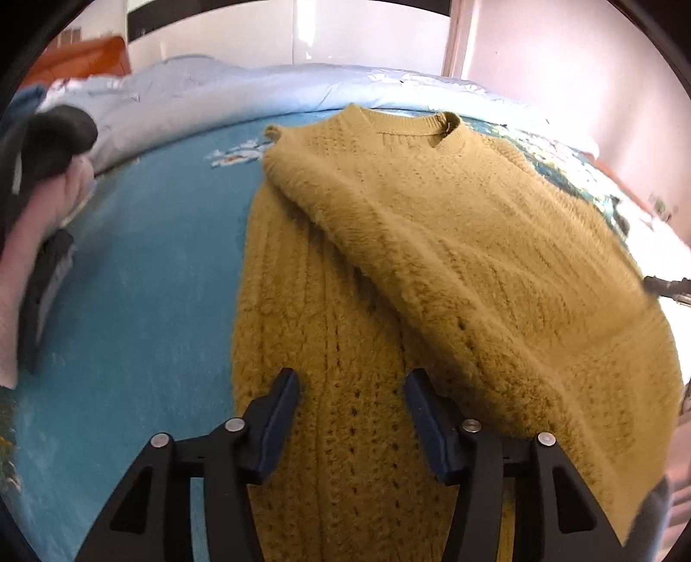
### Of the spot at pixel (427,147) and the spot at pixel (214,466), which is a longer way from the camera? Tell me briefly.
It's the spot at pixel (427,147).

### Of the spot at pixel (553,349) and the spot at pixel (513,257), which is a longer way from the camera? Tell me briefly.
It's the spot at pixel (513,257).

### Of the spot at pixel (499,438) and the spot at pixel (397,420), which is a longer way from the camera? Tell me briefly.
It's the spot at pixel (397,420).

### how far apart the spot at pixel (499,438) and the spot at pixel (404,280)
Tell me briefly.
It comes to 3.0 inches.

### Estimate the distance from the camera to the spot at pixel (404,280). Tell me briefly.
It's roughly 4.5 inches from the lens.

